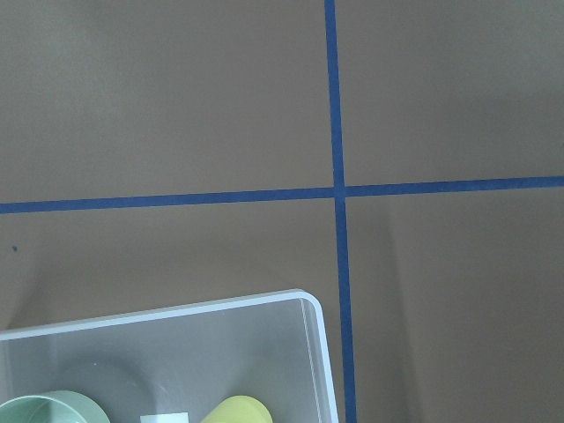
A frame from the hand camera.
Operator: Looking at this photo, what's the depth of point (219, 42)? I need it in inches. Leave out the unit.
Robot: 15.6
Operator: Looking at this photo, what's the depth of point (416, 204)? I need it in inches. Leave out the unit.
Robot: 14.8
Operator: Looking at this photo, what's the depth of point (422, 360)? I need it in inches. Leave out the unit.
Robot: 14.4
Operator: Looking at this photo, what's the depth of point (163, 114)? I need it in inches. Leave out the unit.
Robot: 15.6
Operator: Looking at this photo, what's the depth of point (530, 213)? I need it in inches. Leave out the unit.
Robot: 14.5
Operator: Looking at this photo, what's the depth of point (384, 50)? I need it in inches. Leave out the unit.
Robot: 15.2
